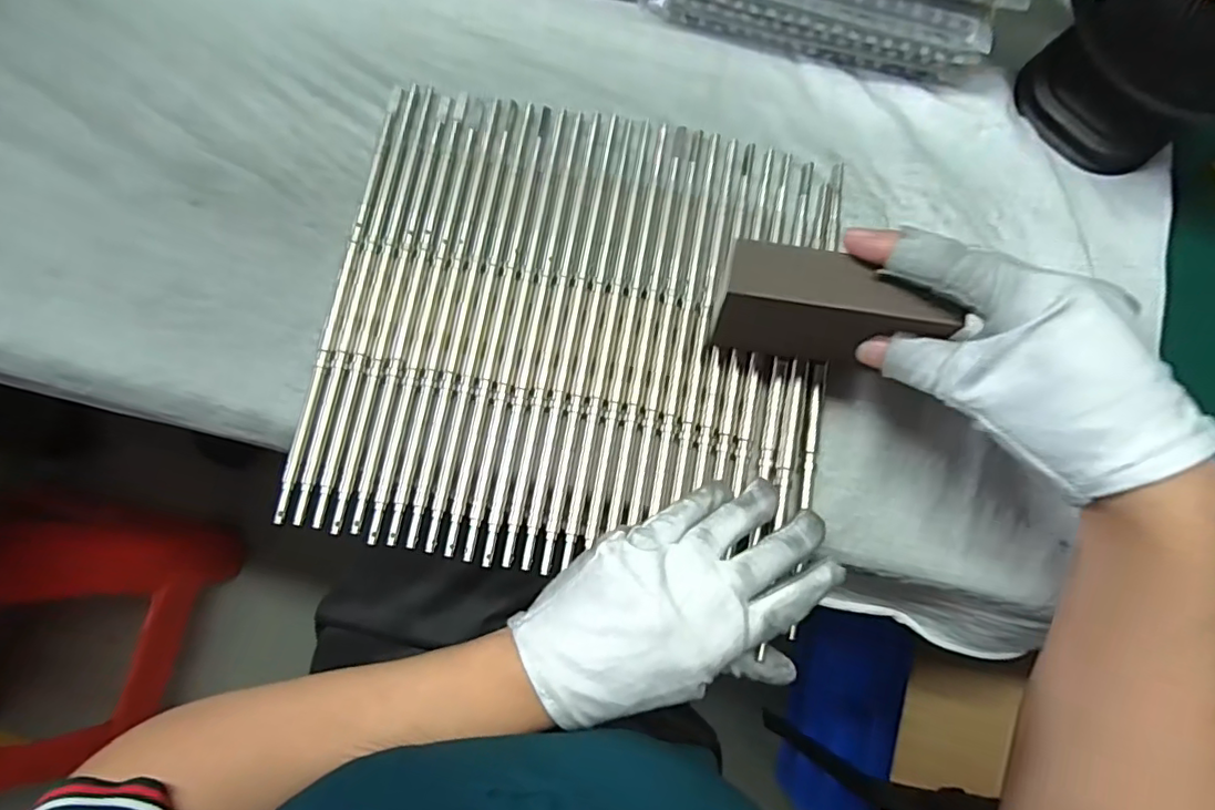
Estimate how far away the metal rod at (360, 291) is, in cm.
34.2
